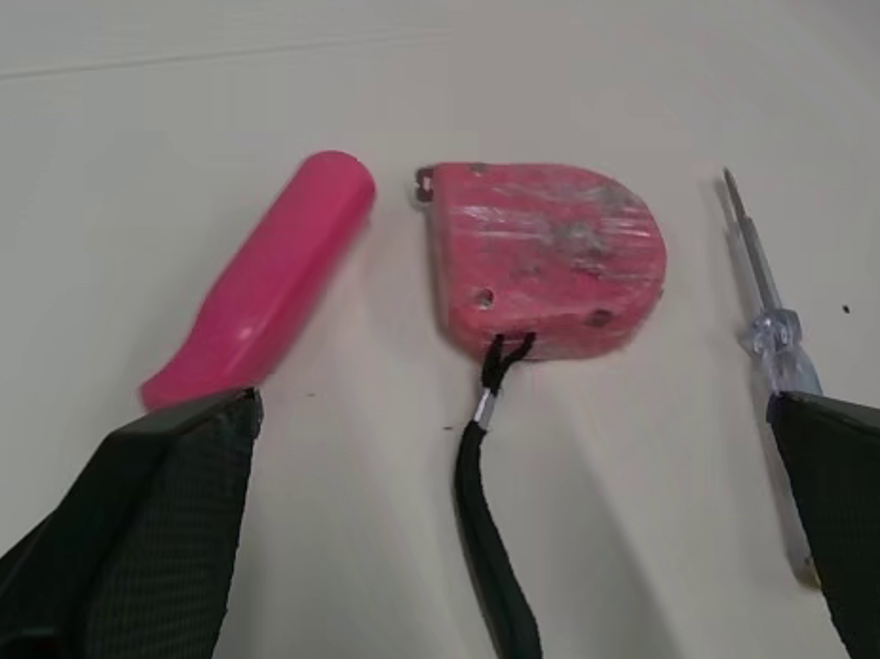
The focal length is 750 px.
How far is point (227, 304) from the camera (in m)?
0.157
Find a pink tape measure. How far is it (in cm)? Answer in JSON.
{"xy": [548, 257], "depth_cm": 17.9}
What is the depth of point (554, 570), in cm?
14.0
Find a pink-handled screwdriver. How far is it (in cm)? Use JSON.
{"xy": [267, 282], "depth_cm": 16.3}
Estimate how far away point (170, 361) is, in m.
0.153
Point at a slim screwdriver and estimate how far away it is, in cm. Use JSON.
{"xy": [766, 297], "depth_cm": 18.8}
